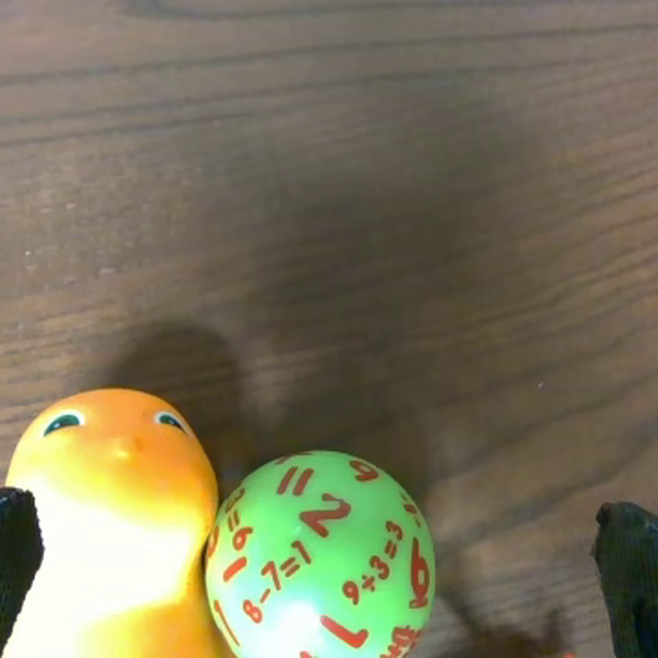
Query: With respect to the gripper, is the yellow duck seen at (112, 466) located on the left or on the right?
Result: left
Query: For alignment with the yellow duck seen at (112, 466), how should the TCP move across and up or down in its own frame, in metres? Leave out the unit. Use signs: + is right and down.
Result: (-0.052, 0.025)
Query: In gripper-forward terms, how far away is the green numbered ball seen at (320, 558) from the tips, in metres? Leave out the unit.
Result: 0.037
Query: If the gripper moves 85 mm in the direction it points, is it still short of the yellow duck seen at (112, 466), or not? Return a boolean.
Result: False
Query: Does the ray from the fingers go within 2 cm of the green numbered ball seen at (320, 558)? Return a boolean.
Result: False
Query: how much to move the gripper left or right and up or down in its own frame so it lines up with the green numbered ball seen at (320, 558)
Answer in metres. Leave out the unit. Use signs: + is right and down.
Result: (0.002, 0.041)
